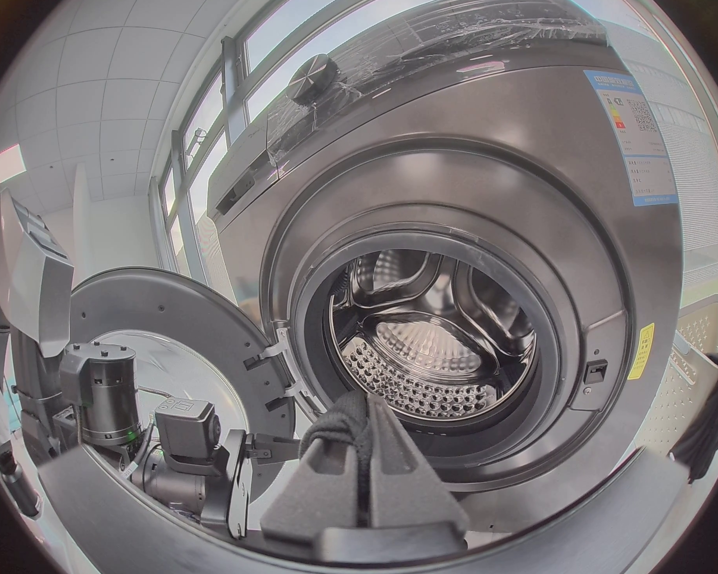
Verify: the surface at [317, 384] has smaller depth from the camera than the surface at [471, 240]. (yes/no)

no

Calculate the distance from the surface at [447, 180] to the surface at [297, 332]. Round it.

26cm

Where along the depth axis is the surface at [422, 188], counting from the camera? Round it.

15cm

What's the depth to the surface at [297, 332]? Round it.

28cm

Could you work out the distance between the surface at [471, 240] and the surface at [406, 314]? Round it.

39cm

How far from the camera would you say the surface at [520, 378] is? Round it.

21cm

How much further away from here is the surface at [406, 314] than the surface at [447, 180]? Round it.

38cm

